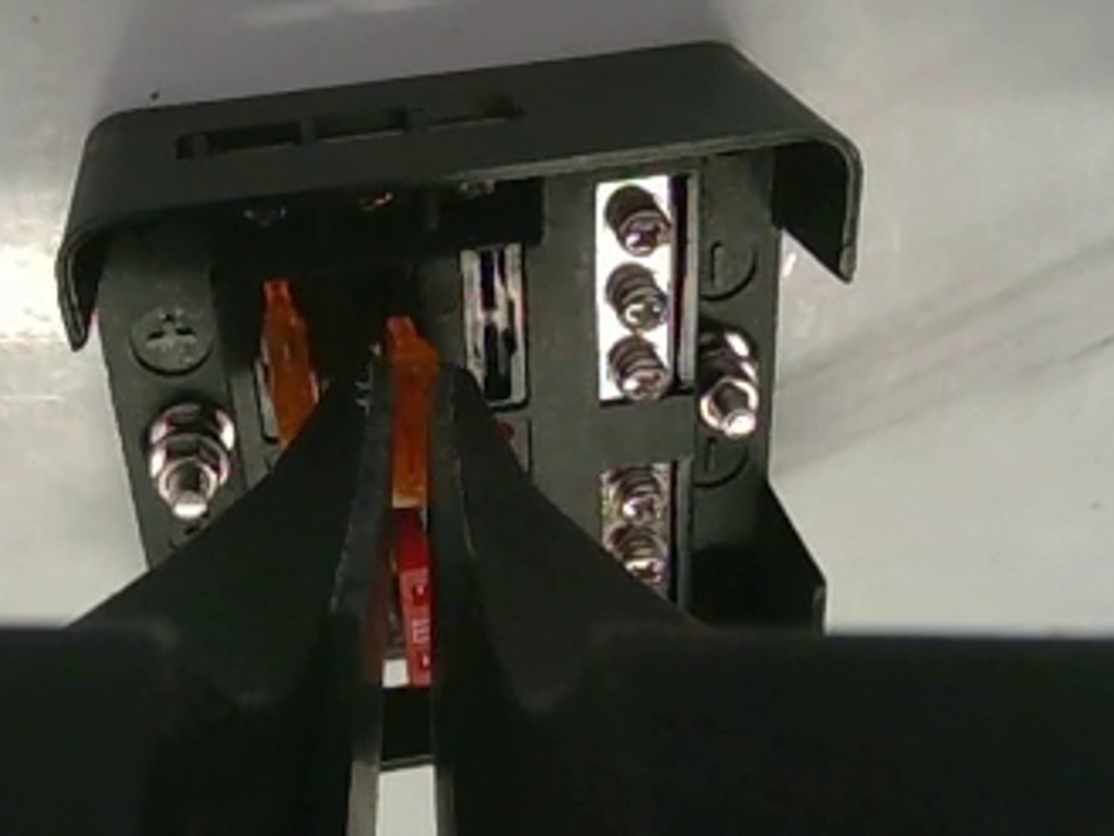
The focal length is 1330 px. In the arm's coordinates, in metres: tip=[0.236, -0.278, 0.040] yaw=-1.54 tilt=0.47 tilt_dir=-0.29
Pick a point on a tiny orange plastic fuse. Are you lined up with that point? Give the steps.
Tiny orange plastic fuse: at (286, 340)
Where the gripper would land: (344, 338)
Error right in the picture: about -0.008 m
Error up in the picture: about 0.002 m
Picture right, in the arm's axes = (cos(yaw), sin(yaw)) = (cos(-1.54), sin(-1.54)) = (0.031, -1.000)
Picture up, in the arm's axes = (-sin(yaw), cos(yaw)) = (1.000, 0.031)
Move = error right * picture right + error up * picture up = -0.008 * (0.031, -1.000) + 0.002 * (1.000, 0.031) = (0.002, 0.008) m
Target = tip + move = (0.236, -0.278) + (0.002, 0.008) = (0.238, -0.270) m
Length of the move = sqrt(0.002^2 + 0.008^2) = 0.008 m
Lined up (within 0.02 m)? 0.008 < 0.02, so yes
